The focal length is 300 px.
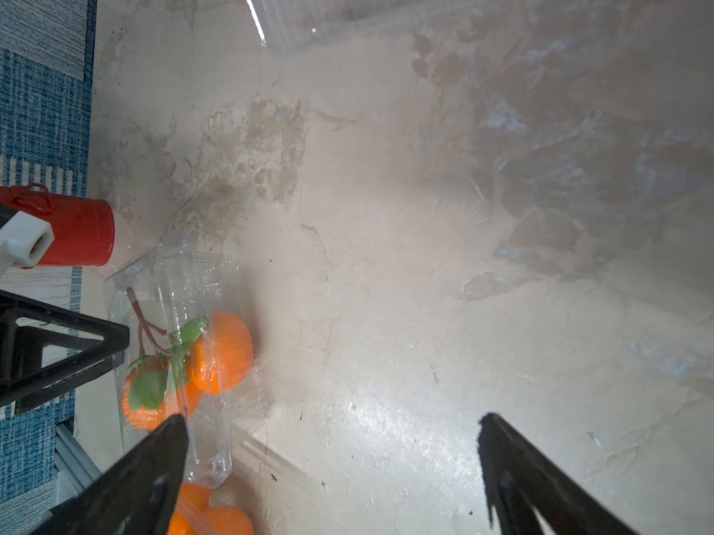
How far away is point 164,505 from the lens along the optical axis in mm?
80

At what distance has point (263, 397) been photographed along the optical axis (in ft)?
0.874

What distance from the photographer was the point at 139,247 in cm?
36.3

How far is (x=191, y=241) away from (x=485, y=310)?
0.953 ft

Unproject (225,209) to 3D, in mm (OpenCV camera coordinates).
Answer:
(-130, -53, 286)

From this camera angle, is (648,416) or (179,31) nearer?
(648,416)

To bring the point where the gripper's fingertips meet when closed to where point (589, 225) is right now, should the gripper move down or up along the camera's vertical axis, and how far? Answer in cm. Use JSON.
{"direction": "up", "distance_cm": 7.0}

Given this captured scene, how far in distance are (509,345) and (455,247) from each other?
2.37 inches

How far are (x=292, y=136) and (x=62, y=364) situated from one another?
22.1cm

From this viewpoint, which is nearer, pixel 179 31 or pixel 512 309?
pixel 512 309

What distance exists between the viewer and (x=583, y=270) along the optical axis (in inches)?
6.38

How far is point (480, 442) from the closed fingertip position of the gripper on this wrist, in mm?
46

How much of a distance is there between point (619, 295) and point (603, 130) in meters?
0.076

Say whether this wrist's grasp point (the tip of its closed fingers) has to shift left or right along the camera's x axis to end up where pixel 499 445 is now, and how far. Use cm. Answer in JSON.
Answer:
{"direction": "right", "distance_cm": 4.7}

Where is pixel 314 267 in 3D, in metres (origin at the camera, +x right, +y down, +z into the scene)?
(-0.035, 0.000, 0.239)

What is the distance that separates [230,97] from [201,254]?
14.9 centimetres

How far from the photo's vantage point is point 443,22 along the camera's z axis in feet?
0.623

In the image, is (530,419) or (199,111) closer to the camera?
(530,419)

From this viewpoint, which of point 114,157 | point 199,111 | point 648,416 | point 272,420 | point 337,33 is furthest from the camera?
point 114,157

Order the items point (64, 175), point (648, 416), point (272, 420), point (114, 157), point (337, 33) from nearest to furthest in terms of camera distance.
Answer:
point (648, 416) < point (337, 33) < point (272, 420) < point (114, 157) < point (64, 175)

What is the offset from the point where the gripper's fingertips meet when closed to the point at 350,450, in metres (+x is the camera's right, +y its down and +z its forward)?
(0.002, 0.078, 0.131)

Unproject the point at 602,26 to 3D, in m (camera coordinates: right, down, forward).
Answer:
(0.120, -0.111, 0.157)

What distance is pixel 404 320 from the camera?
20.6cm

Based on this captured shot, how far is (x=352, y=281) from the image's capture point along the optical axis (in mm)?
223

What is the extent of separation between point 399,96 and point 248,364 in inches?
9.05

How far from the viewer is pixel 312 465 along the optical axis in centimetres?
24.3

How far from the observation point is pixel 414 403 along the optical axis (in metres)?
0.203
